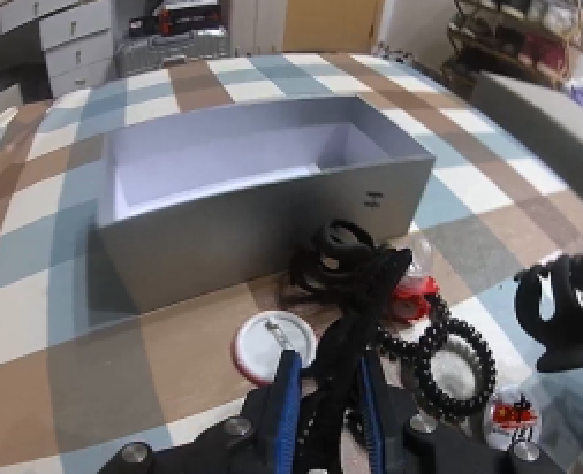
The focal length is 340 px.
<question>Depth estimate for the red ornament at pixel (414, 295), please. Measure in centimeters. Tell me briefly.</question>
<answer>Roughly 16 centimeters from the viewpoint.</answer>
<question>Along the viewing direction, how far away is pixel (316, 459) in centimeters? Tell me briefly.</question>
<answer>The camera is 10 centimeters from pixel (316, 459).</answer>
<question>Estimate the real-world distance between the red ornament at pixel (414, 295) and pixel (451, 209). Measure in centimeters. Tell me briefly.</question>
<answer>13 centimeters or so.</answer>
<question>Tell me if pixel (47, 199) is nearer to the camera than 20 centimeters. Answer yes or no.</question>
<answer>no</answer>
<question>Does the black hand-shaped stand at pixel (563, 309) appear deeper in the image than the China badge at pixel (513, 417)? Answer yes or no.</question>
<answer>no</answer>
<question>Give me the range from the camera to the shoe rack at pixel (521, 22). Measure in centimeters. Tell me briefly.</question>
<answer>Roughly 100 centimeters.</answer>
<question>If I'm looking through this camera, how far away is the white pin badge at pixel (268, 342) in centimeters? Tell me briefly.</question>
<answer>It's 16 centimeters away.</answer>
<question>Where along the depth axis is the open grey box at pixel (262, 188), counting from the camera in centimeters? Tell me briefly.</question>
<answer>Its depth is about 15 centimeters.</answer>
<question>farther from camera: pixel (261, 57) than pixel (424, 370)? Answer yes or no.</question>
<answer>yes</answer>
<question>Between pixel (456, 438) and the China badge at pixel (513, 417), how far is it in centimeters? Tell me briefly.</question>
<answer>10 centimeters or so.</answer>
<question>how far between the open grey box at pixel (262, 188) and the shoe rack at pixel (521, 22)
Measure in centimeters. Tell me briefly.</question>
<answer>The distance is about 159 centimeters.</answer>
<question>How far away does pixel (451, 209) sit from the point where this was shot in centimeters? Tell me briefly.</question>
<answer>About 25 centimeters from the camera.</answer>
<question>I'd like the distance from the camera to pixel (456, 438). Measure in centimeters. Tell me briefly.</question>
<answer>Depth: 6 centimeters.</answer>
